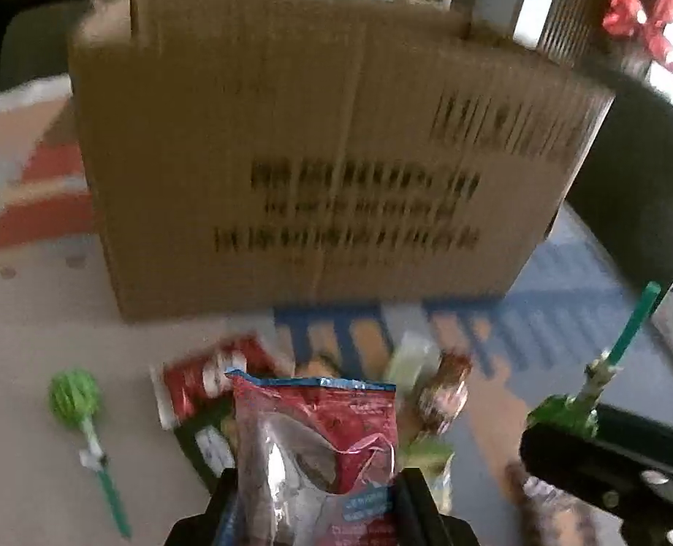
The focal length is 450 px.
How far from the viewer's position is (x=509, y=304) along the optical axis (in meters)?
0.28

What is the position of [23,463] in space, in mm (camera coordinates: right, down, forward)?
(-143, 79, 154)

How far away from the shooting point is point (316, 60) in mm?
147

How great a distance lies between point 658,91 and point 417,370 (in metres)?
0.72

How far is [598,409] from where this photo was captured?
0.13m

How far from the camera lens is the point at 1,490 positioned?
5.59 inches

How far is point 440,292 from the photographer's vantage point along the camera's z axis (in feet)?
0.84

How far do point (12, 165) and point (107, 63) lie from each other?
309 millimetres

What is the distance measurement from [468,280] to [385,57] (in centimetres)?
14.4

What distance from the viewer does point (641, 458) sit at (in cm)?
9.5

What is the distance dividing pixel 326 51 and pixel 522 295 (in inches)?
8.33

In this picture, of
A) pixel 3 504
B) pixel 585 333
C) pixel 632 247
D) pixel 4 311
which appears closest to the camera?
pixel 3 504

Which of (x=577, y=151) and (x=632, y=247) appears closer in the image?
(x=577, y=151)

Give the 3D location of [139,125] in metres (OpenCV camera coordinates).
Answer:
(-0.069, -0.057, 0.147)

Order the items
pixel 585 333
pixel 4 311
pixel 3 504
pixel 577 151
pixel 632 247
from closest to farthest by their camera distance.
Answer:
pixel 3 504, pixel 577 151, pixel 4 311, pixel 585 333, pixel 632 247

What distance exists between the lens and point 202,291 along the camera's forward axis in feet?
0.70

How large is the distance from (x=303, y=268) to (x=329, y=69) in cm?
10.1

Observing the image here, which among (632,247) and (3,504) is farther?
(632,247)

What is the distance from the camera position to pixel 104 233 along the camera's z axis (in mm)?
176

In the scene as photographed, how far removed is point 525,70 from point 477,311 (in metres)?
0.15

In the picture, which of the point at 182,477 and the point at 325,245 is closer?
the point at 182,477

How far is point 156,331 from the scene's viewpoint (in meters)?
0.22

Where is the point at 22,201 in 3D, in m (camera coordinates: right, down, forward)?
(-0.247, -0.072, 0.295)
